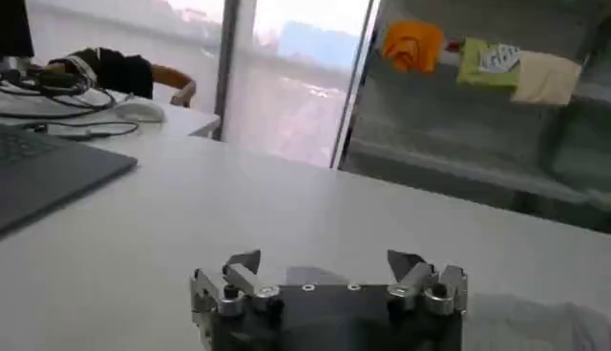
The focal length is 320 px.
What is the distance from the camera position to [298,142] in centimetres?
180.2

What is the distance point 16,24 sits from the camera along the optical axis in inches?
22.30

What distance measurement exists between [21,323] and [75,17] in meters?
2.134

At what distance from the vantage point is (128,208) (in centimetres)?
37.3

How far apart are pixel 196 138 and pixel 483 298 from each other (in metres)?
0.563

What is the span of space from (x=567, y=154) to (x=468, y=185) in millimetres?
400

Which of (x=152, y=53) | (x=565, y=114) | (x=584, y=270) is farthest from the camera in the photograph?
(x=152, y=53)

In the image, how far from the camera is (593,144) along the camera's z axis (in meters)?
1.204

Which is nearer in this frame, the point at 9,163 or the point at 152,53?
the point at 9,163

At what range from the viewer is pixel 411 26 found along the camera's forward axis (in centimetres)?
102.0

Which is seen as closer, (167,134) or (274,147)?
(167,134)

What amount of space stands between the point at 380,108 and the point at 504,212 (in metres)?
0.941

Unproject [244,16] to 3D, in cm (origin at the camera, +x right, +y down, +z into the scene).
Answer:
(-32.1, -84.8, 163.3)

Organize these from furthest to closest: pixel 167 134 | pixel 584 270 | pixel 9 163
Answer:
pixel 167 134 > pixel 584 270 > pixel 9 163

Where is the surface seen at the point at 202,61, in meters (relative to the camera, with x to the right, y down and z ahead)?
(-0.577, -0.657, 1.748)

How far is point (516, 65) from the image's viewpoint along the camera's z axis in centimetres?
102.6

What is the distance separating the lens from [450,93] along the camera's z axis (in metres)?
1.419

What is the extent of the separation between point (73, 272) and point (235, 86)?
63.65 inches

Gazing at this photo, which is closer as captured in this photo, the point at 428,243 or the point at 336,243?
the point at 336,243

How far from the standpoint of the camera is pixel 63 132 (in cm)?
52.4

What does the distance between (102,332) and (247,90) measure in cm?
165.3

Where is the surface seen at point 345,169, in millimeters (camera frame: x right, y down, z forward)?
(190, -49, 1557)

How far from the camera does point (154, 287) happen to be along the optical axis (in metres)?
0.273
